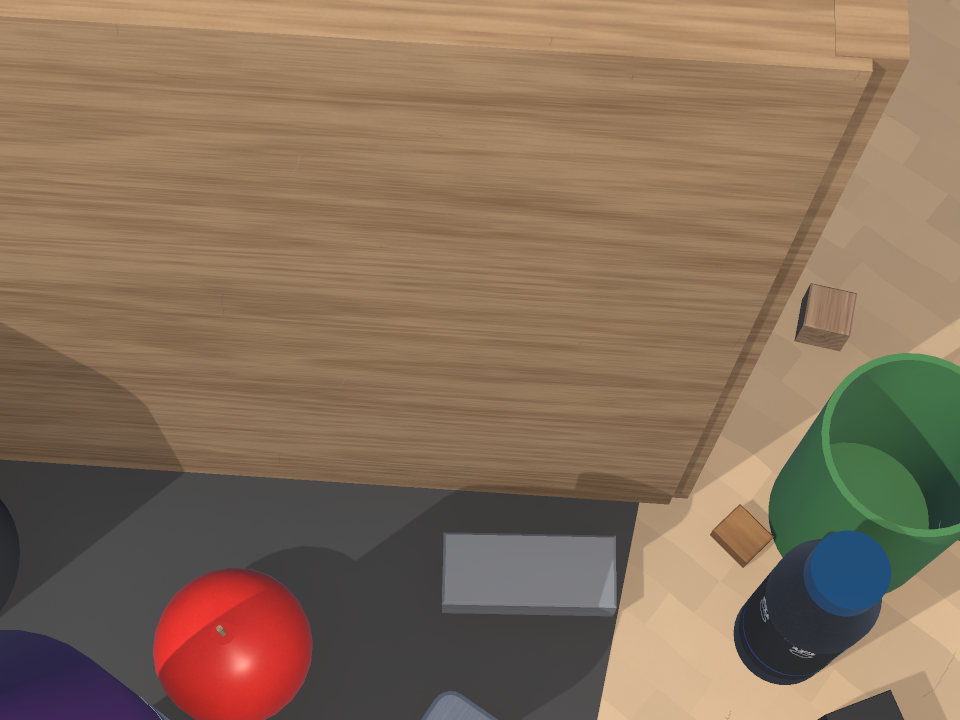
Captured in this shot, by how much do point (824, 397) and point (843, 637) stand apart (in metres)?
0.17

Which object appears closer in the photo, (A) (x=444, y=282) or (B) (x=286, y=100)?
(B) (x=286, y=100)

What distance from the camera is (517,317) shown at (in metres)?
0.52

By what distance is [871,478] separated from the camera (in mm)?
721

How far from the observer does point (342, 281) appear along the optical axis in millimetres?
501

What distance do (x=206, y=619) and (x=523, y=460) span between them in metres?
0.15

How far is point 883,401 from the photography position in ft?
2.21

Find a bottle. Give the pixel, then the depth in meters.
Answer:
(812, 607), 0.589 meters

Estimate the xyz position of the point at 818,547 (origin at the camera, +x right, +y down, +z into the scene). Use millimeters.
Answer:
(127, 70, 577)

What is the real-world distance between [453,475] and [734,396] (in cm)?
16.0

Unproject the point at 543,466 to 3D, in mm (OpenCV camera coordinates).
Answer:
(28, 47, 677)

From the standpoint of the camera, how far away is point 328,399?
611 mm

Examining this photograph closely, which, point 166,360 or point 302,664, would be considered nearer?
point 166,360

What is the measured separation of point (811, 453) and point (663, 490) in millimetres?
89

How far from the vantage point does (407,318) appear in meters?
0.53

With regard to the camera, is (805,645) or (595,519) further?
(595,519)

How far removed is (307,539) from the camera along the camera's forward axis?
71.2 cm

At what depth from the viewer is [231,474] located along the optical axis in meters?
0.72
